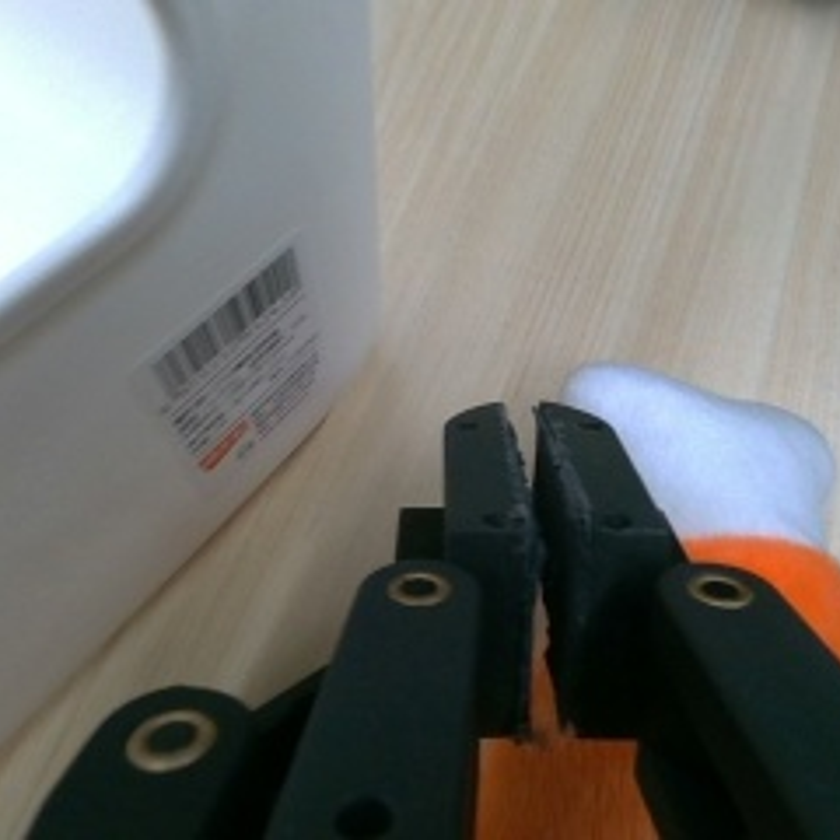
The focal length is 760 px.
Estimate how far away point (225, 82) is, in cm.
7.6
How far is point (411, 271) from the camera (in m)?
0.182
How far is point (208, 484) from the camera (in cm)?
12.2
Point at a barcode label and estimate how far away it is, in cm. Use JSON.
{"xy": [271, 288], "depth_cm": 10.2}
